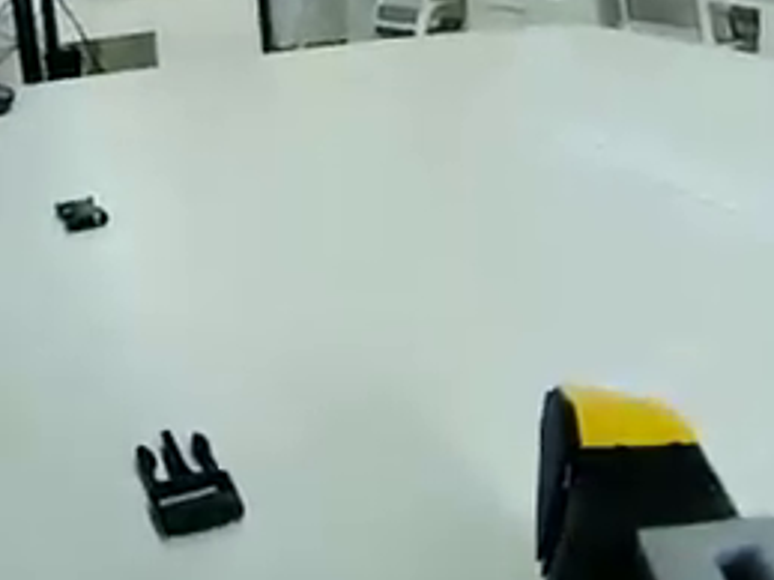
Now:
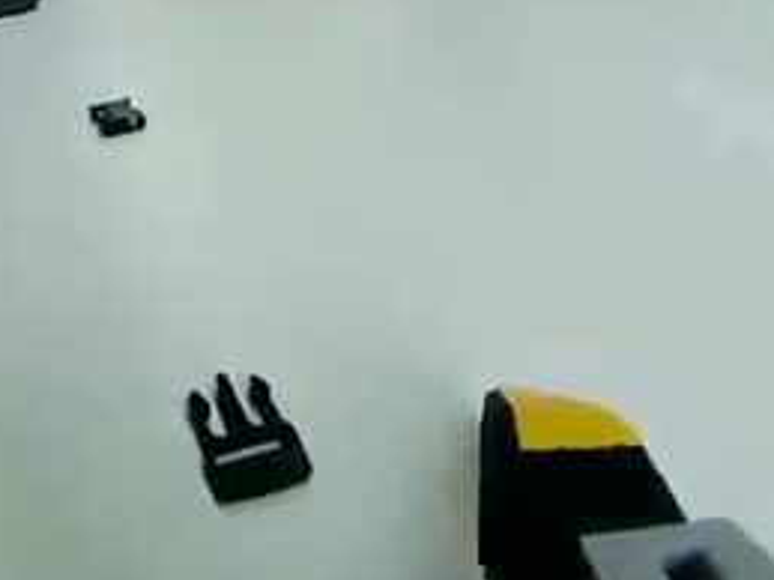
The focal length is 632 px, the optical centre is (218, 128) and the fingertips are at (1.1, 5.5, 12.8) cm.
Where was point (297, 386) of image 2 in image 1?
[238, 442]
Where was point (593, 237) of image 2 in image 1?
[535, 304]
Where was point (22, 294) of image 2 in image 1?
out of view
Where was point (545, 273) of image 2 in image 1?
[489, 338]
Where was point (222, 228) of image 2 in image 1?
[178, 311]
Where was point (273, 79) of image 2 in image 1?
[234, 177]
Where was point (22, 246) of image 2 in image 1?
out of view
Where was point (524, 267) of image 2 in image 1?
[468, 334]
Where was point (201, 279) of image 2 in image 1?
[156, 355]
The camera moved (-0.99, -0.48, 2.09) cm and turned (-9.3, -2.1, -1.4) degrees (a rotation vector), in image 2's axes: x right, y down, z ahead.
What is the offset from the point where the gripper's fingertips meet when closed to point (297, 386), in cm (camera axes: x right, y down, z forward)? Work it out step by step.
Match in image 1: (238, 442)
Lens distortion: too large to triangulate
Depth ≈ 14.3 cm
Right of the camera ≈ 1.9 cm
Down from the camera ≈ 6.2 cm
From the fingertips = (right, down, depth) - fingertips = (1.9, 6.2, 14.3) - (1.1, 5.5, 12.8) = (0.8, 0.7, 1.5) cm
Would the fingertips close on that exact spot? no
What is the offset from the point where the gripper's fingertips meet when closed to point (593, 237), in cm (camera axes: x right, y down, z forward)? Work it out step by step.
Match in image 1: (535, 304)
Lens distortion: too large to triangulate
Depth ≈ 18.3 cm
Right of the camera ≈ 12.6 cm
Down from the camera ≈ 3.7 cm
From the fingertips = (right, down, depth) - fingertips = (12.6, 3.7, 18.3) - (1.1, 5.5, 12.8) = (11.5, -1.8, 5.5) cm
Would the fingertips close on that exact spot? no
